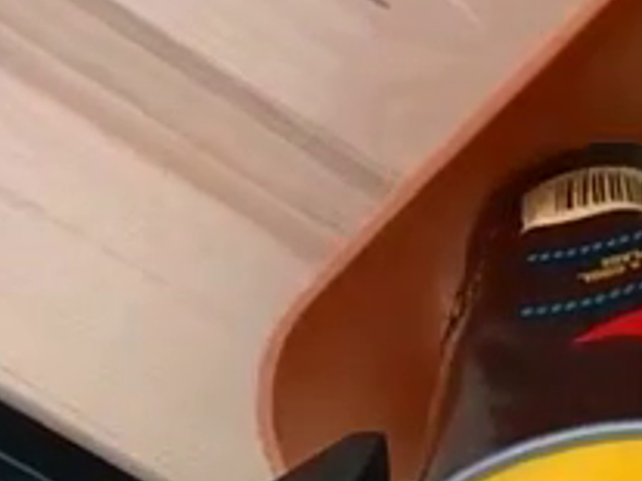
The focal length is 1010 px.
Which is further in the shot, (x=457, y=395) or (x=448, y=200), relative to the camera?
(x=448, y=200)

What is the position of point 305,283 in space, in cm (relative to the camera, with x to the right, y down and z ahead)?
(-0.2, 0.9, 20.8)

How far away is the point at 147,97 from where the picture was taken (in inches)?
8.03

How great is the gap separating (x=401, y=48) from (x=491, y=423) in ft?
0.364

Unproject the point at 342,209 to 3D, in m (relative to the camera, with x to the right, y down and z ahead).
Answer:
(0.005, -0.006, 0.199)

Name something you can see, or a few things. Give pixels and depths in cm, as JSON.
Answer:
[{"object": "orange tray", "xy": [572, 60], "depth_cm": 17.2}]

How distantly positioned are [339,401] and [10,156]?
0.081m

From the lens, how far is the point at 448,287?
0.619 ft

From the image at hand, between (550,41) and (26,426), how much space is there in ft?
0.472

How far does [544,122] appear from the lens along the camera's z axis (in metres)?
0.175

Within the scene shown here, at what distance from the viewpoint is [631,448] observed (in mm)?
72

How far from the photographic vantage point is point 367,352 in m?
0.196

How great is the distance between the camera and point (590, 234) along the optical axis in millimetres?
124

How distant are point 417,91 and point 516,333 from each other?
92 millimetres

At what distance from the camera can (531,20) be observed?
0.176 m

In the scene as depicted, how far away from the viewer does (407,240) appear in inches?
7.33
